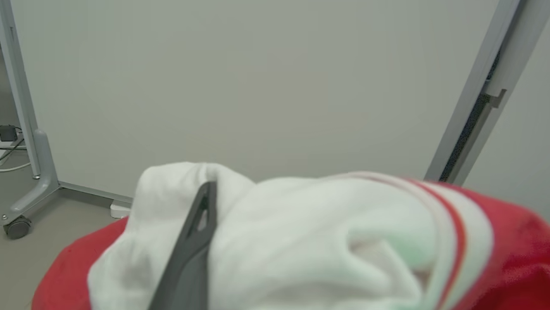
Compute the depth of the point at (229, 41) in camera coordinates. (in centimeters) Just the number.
61.1
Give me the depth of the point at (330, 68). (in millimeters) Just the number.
612
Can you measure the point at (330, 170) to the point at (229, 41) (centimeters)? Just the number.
34.0
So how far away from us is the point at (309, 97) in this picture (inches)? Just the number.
25.2
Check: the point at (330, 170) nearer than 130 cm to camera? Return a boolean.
True
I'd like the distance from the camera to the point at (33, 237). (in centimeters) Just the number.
71.6
